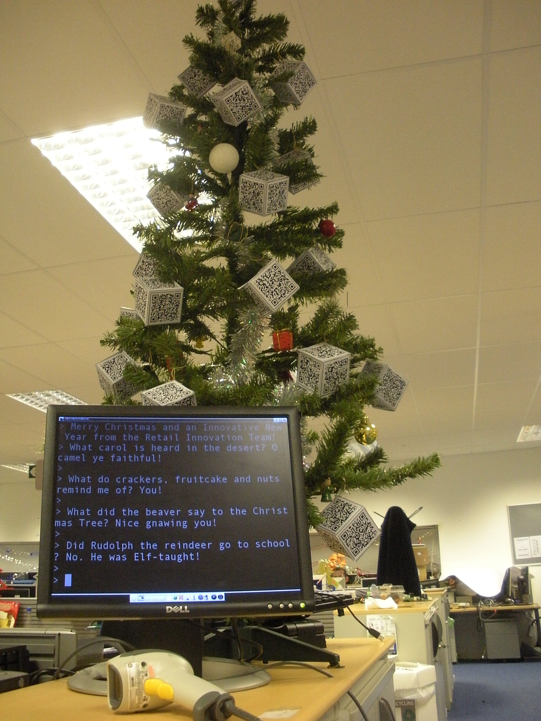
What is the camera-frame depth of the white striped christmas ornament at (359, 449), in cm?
136.0
